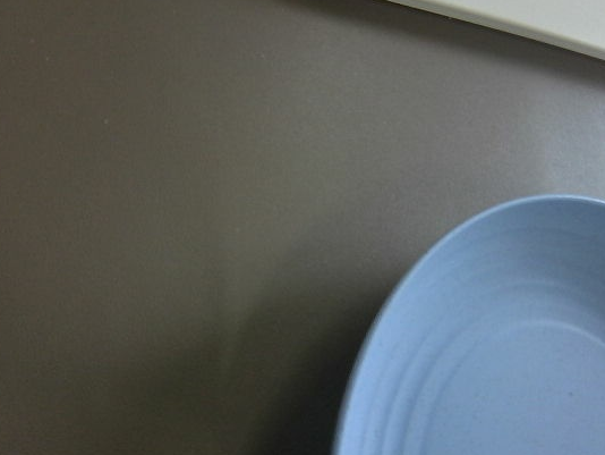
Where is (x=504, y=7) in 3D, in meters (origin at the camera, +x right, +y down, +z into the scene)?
(0.101, -0.110, 0.267)

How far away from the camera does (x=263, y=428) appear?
179 millimetres

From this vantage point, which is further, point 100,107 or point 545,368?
point 545,368

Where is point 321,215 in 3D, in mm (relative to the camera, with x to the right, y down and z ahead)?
(7, -5, 207)

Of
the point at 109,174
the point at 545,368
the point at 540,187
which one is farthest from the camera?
the point at 540,187

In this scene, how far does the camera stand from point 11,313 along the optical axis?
161mm

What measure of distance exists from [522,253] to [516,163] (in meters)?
0.060

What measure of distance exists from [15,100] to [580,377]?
239mm

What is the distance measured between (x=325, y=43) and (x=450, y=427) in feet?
0.528

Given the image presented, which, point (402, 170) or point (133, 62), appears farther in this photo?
point (402, 170)

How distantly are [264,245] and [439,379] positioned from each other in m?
0.080

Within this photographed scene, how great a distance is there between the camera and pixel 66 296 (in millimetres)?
168

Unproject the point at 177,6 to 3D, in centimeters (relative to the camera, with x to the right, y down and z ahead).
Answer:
(-4.9, -8.7, 20.7)

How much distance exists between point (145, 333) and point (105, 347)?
0.013 meters

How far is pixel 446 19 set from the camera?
0.254 m

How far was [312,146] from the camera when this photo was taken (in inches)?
8.38

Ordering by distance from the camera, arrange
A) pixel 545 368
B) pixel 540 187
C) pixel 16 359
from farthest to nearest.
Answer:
pixel 540 187 > pixel 545 368 > pixel 16 359

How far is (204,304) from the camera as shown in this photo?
7.18 inches

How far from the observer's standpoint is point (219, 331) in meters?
0.182

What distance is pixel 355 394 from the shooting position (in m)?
0.169

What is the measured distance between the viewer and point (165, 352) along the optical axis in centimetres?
17.4

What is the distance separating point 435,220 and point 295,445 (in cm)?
10.7
